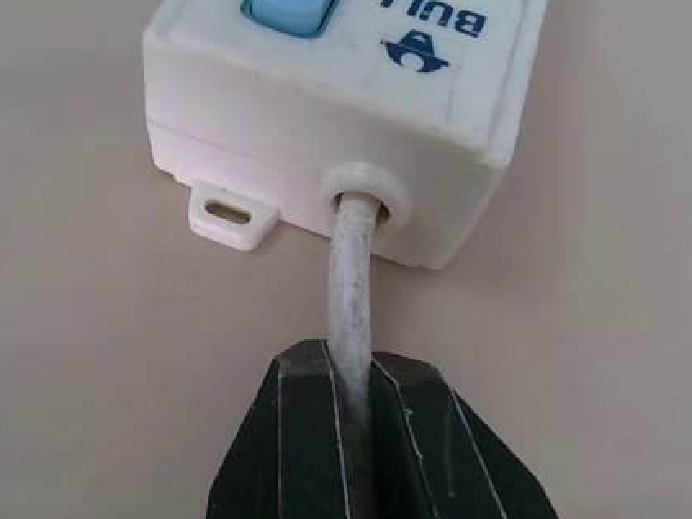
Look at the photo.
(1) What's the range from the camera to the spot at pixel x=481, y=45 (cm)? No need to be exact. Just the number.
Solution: 11
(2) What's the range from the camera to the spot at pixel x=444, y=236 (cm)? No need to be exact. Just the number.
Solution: 11
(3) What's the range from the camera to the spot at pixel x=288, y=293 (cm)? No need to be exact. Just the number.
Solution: 12
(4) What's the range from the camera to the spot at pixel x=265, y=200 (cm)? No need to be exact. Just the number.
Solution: 11
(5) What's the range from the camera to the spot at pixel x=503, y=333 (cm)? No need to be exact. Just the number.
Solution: 12
